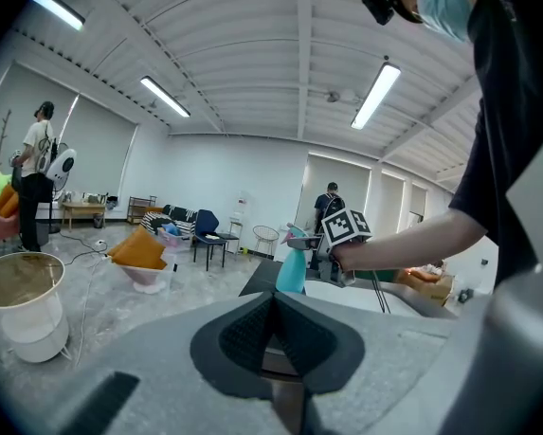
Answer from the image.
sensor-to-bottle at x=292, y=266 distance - 0.40 meters
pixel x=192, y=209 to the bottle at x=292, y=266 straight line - 3.66 meters
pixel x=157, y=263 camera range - 1.25 meters
